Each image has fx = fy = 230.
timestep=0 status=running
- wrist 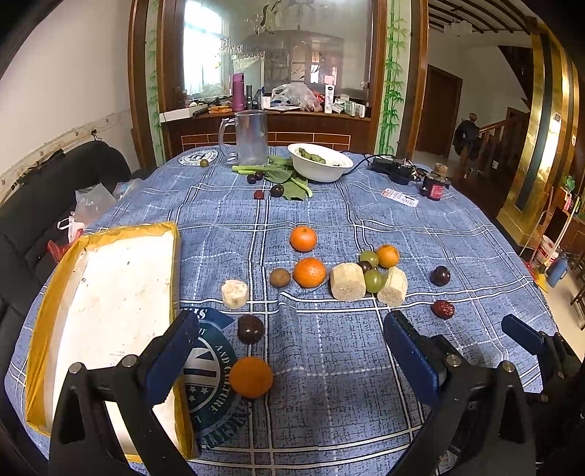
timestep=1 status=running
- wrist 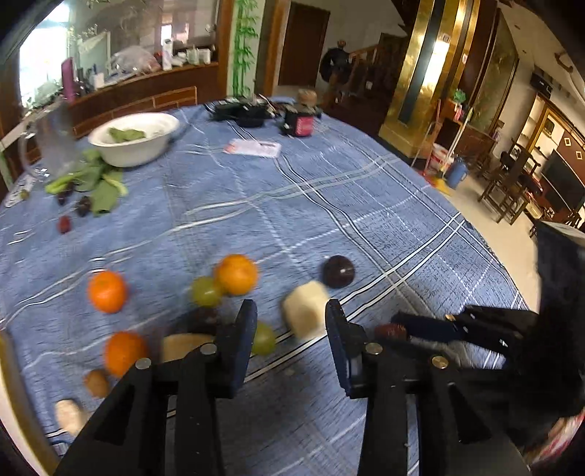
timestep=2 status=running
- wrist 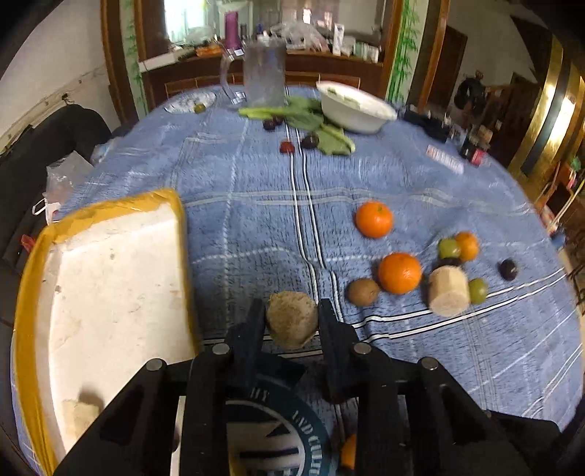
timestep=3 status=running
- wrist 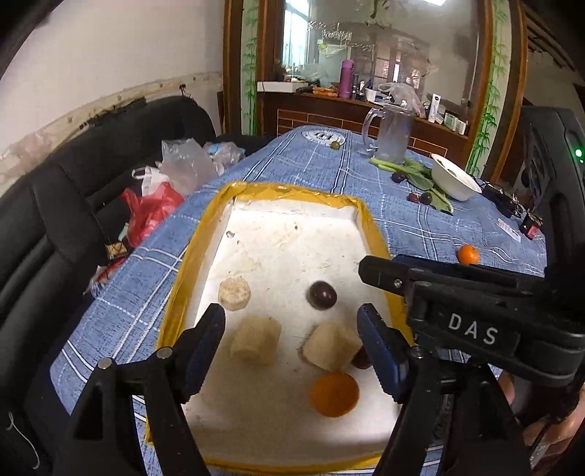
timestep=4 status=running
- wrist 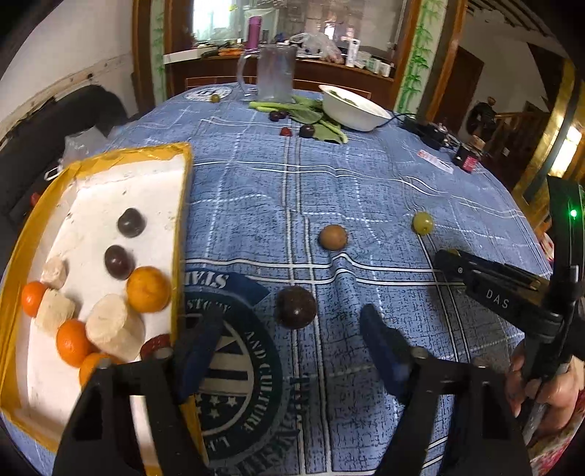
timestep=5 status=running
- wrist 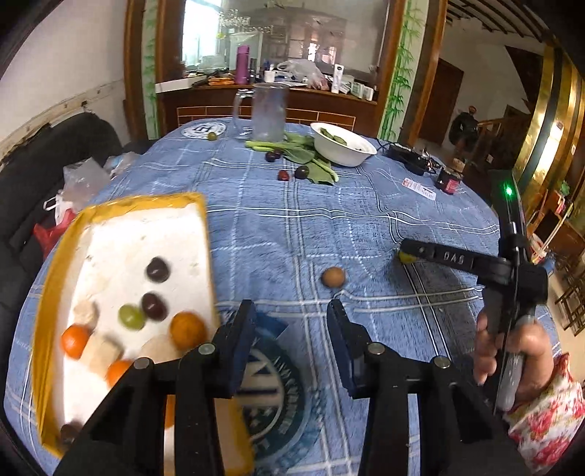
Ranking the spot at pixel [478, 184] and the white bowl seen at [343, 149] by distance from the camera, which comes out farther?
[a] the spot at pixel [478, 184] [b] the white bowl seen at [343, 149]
[a]
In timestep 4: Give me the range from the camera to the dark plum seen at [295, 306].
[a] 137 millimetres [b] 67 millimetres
[a]
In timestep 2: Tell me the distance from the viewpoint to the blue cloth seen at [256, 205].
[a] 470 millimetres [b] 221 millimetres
[b]
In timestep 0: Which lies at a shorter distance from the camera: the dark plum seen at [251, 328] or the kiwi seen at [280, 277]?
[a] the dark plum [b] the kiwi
[a]
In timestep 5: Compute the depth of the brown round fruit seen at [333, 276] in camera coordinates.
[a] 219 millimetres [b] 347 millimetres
[a]
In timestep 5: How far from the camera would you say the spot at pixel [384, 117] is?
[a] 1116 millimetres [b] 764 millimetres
[a]
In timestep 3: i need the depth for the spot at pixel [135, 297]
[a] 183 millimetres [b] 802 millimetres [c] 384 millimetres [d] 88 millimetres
[a]
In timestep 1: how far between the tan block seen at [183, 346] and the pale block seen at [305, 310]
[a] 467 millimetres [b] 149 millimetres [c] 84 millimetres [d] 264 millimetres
[c]
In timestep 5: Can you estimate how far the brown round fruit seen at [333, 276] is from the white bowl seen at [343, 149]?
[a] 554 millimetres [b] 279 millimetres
[b]
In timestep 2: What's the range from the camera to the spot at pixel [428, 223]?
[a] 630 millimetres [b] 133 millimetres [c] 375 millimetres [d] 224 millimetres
[d]
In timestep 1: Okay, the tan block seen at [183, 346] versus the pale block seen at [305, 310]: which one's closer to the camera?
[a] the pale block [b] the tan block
[b]
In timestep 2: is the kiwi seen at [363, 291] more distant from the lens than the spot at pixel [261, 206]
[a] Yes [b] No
[b]
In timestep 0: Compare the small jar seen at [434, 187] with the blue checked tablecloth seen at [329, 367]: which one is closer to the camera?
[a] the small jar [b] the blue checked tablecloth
[b]
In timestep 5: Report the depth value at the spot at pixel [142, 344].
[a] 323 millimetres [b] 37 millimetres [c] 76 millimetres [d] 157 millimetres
[d]
